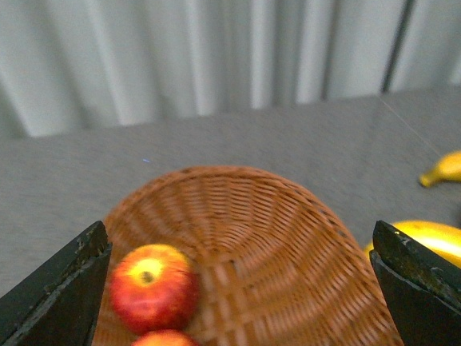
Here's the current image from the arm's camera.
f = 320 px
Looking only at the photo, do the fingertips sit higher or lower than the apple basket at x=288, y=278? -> In the photo, the fingertips appear higher than the apple basket at x=288, y=278.
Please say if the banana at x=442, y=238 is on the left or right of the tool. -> Confirmed: right.
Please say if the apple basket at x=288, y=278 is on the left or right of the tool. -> Confirmed: right.
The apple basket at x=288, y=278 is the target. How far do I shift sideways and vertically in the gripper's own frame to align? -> The gripper should go 7.1 centimeters to the right and 18.3 centimeters down.
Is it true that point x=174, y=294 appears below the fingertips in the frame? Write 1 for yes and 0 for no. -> 1.
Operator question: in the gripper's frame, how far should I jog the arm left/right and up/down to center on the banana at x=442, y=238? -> The in-plane displacement from the gripper axis to the banana at x=442, y=238 amounts to 21.9 centimeters to the right and 14.8 centimeters down.
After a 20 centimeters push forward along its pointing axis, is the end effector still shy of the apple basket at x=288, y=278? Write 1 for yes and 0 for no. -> 0
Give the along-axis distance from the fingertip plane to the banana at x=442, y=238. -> 14.7 centimeters more.
